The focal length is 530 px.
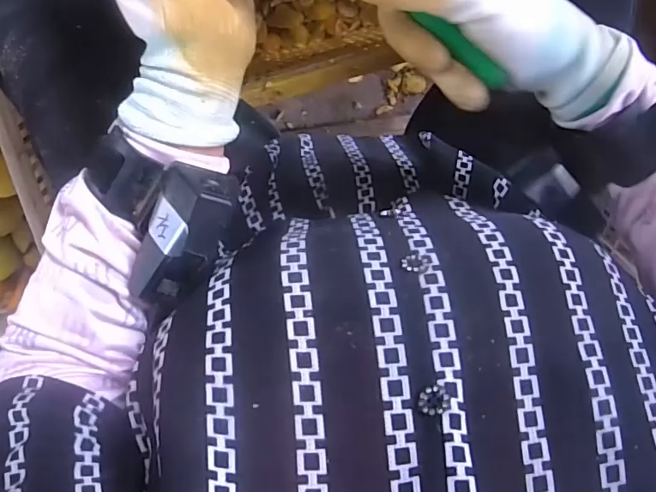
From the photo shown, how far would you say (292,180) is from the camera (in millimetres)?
796

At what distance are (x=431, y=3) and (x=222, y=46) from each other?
10.4cm

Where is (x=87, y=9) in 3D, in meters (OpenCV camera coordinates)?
(-0.149, -0.156, 0.290)

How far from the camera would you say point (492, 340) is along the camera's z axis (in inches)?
7.94

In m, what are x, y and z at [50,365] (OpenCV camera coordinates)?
(-0.137, 0.062, 0.234)

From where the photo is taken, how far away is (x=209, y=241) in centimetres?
22.5

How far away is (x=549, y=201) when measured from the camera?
27.6cm

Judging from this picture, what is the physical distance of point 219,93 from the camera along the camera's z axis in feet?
0.820

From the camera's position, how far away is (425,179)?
34.4 cm

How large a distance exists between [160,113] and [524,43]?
0.172 metres

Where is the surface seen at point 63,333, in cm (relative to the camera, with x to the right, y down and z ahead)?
(-13.1, 4.5, 23.7)

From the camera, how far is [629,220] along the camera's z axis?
0.839 ft

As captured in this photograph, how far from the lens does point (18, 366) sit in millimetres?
232

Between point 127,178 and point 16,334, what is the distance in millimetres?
105

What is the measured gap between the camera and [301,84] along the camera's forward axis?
47.5 cm
